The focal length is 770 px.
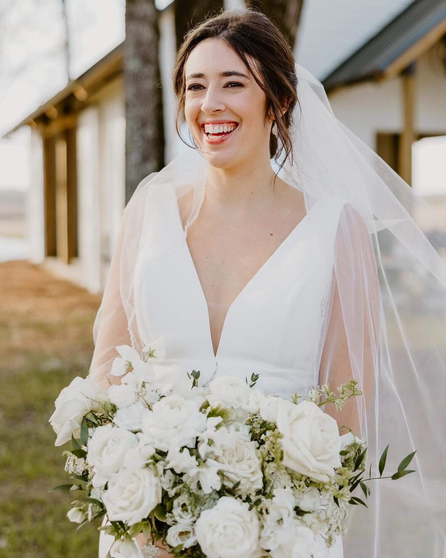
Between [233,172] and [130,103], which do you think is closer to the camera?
[233,172]

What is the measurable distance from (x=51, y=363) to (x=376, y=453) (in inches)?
263

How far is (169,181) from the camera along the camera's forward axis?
119 inches

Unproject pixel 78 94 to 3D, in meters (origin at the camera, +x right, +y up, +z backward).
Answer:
(-2.60, 3.33, -13.84)

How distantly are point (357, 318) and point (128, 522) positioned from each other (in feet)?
3.28

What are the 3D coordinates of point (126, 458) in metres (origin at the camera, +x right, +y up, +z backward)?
(-0.23, -0.43, -1.85)

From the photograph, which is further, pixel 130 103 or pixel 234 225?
pixel 130 103

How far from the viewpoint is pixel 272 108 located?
2560 mm

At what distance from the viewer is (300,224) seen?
2.52m

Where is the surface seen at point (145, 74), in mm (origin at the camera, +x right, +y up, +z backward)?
(-540, 1416, -5307)

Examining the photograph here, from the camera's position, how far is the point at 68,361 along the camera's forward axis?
8918 mm

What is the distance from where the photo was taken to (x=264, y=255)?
2537mm

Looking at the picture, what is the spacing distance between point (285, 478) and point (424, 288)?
116 centimetres

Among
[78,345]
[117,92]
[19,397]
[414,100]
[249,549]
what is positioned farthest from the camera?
[117,92]

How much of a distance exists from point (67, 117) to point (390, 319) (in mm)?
16128

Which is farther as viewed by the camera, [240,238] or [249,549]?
[240,238]

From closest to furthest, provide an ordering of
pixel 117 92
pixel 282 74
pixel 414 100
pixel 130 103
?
pixel 282 74
pixel 130 103
pixel 414 100
pixel 117 92

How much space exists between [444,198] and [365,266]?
823 inches

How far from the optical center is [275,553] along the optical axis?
1838mm

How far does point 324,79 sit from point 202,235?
11.2m

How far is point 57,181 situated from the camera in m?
21.1

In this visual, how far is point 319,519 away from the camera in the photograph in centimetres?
188

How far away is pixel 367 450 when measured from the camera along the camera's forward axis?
8.58 feet
